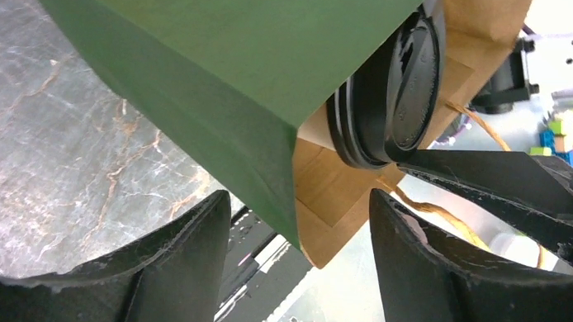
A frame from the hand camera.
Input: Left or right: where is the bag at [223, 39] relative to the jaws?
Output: Left.
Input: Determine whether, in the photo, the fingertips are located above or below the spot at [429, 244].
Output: Above.
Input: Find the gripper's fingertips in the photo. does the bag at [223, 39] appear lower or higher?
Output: Higher.
